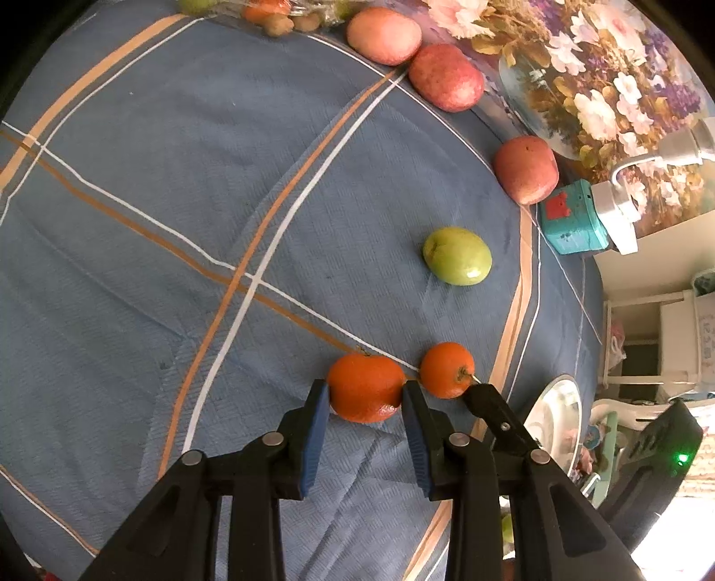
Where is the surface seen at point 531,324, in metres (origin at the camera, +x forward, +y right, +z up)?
(0.243, 0.174, -0.011)

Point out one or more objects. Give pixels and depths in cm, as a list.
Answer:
- orange mandarin (365, 388): 11.8 cm
- blue plaid cloth (188, 188): 11.3 cm

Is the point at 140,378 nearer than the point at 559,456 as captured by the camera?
Yes

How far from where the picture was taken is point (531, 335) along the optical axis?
243 millimetres

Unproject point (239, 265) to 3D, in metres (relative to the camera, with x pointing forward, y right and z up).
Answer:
(0.127, -0.061, 0.024)

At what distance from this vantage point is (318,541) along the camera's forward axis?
0.429ft

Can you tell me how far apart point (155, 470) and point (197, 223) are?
13.0cm

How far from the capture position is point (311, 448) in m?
0.079

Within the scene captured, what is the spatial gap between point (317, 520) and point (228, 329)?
0.126 meters

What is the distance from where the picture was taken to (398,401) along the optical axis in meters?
0.122

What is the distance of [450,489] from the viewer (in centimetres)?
6.2

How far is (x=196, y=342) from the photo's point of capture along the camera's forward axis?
11.4 centimetres

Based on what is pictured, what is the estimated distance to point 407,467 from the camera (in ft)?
0.544

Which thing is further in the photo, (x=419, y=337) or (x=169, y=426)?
(x=419, y=337)

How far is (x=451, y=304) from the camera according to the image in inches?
7.52

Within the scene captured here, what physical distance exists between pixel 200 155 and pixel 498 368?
10.60 inches

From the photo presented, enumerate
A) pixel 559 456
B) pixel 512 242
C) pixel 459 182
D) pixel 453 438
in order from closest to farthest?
pixel 453 438
pixel 459 182
pixel 512 242
pixel 559 456

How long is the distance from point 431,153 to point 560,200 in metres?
0.215
